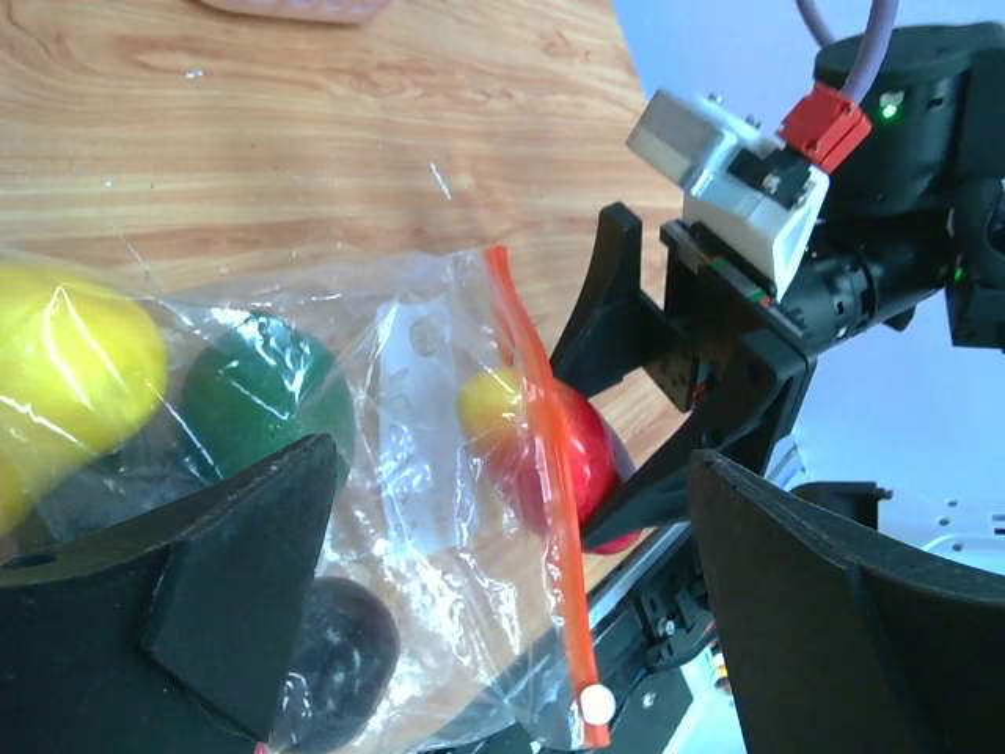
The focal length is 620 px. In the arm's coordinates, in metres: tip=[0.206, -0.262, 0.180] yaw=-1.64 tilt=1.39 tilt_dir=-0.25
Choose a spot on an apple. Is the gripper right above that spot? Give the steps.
Apple: at (490, 401)
Going straight down, the gripper lands at: (232, 541)
Error right in the picture ≈ 0.067 m
Error up in the picture ≈ 0.061 m
Picture right, in the arm's axes = (cos(yaw), sin(yaw)) = (cos(-1.64), sin(-1.64)) = (-0.069, -0.998)
Picture up, in the arm's axes = (-sin(yaw), cos(yaw)) = (0.998, -0.069)
Move = error right * picture right + error up * picture up = 0.067 * (-0.069, -0.998) + 0.061 * (0.998, -0.069) = (0.056, -0.071) m
Goal = tip + move = (0.206, -0.262) + (0.056, -0.071) = (0.262, -0.333) m
Length of the move = sqrt(0.056^2 + (-0.071)^2) = 0.090 m
Lined up (within 0.02 m)? 0.090 >= 0.02, so no
